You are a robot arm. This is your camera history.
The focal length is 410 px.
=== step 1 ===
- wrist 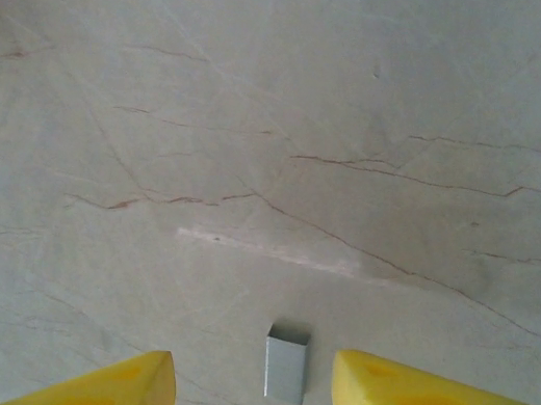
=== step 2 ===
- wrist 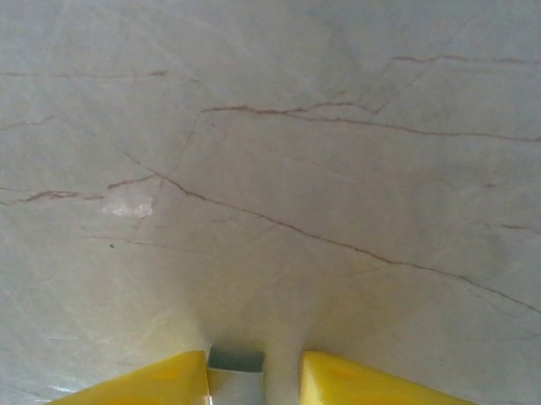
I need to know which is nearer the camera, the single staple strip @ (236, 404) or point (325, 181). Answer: point (325, 181)
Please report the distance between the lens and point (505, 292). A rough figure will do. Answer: 76 mm
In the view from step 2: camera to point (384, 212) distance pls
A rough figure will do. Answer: 70 mm
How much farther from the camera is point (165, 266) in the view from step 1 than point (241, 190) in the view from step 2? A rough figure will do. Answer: 62 mm
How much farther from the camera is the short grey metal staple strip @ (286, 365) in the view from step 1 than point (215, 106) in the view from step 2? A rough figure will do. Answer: 68 mm
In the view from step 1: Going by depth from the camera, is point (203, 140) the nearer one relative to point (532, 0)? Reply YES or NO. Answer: NO
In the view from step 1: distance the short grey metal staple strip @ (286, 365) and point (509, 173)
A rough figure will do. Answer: 85 mm
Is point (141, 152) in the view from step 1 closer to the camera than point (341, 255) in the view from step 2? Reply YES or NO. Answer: NO
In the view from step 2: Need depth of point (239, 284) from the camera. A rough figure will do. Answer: 81 mm
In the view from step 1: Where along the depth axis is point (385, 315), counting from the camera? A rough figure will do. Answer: 114 mm
